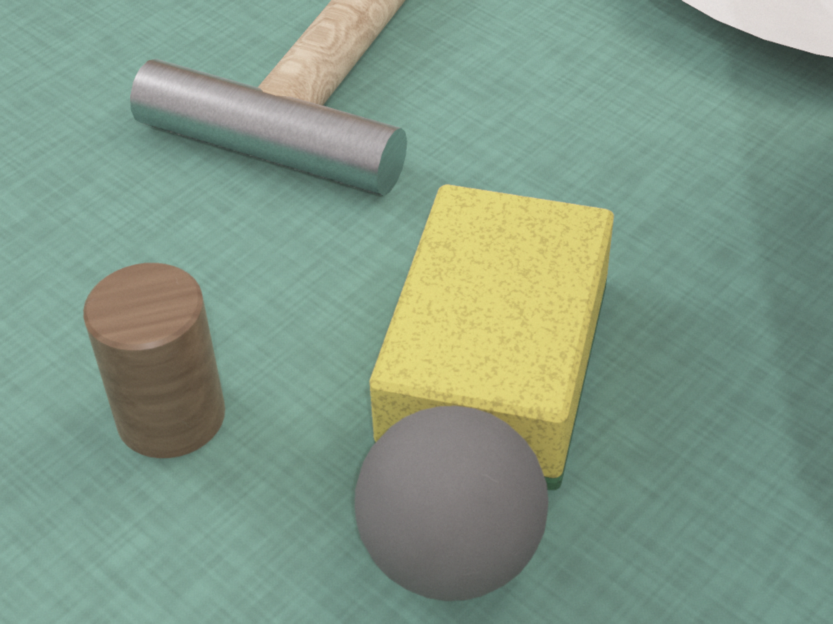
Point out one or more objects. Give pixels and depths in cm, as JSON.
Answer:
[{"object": "hammer", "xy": [286, 104], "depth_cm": 53.5}, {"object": "sponge", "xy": [499, 317], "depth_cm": 44.1}]

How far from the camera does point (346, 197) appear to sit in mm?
537

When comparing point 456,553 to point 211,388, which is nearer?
point 456,553

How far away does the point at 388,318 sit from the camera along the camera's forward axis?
1.621ft

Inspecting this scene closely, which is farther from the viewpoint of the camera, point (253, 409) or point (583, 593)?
point (253, 409)

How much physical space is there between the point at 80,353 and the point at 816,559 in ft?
0.840

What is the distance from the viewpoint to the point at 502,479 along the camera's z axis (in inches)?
15.08

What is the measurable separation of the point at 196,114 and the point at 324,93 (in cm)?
5.3

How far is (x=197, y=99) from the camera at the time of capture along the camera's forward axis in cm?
54.2

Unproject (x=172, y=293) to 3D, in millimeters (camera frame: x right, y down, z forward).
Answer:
(-75, -6, 426)

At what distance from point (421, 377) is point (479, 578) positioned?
0.227 ft

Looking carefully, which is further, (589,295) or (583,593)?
(589,295)

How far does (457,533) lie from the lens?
378mm

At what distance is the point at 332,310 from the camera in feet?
1.631

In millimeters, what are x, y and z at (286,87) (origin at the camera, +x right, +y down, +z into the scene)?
(-51, -89, 544)

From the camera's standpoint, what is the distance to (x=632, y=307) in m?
0.495

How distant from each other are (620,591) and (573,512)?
3.1 cm

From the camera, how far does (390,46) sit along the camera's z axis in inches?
23.68
